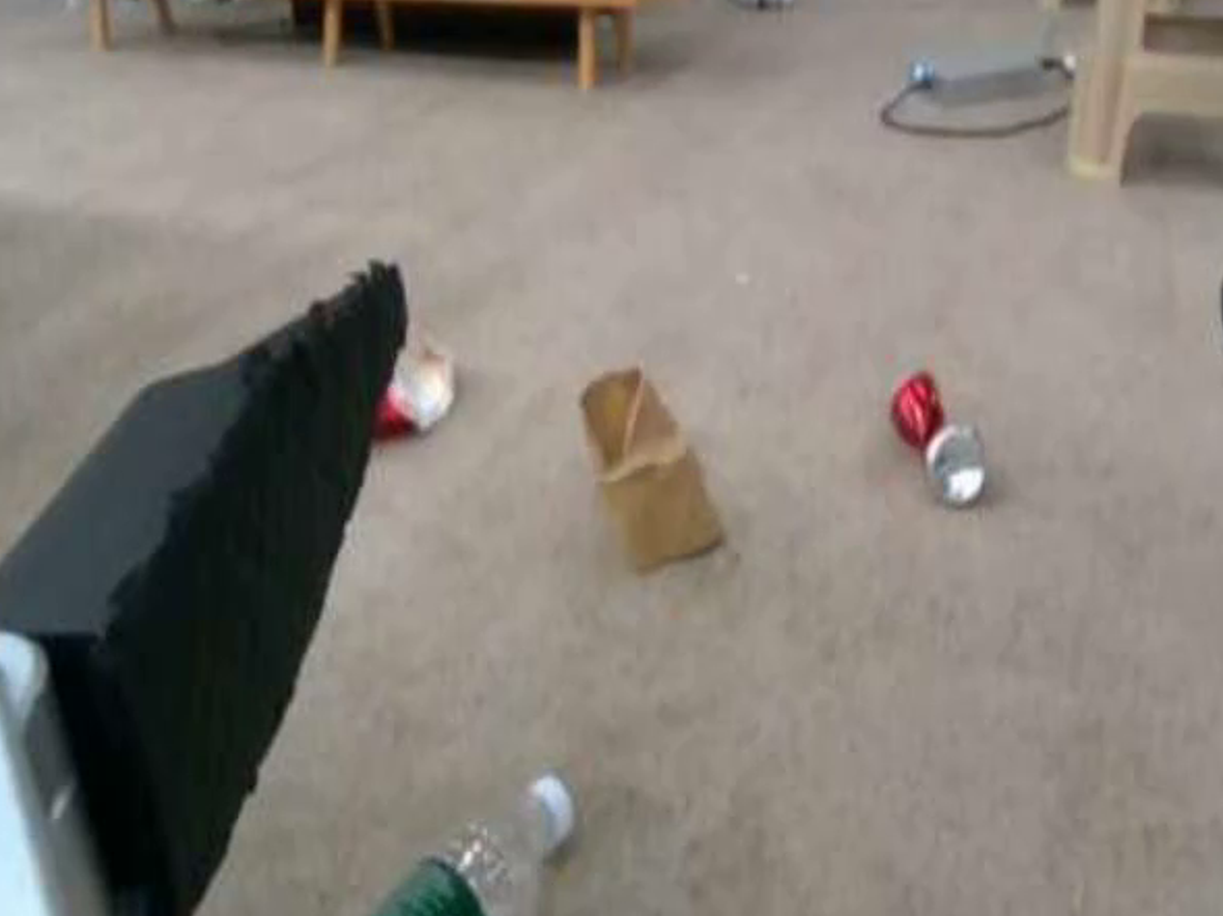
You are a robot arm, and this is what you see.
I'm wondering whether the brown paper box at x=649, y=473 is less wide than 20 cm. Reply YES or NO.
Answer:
YES.
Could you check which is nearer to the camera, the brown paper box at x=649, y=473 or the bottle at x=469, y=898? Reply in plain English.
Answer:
Between the brown paper box at x=649, y=473 and the bottle at x=469, y=898, the lens is nearest to the bottle.
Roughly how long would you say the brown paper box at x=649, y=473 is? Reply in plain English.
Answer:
Based on the photo, the length of the brown paper box at x=649, y=473 is estimated at 16.9 cm.
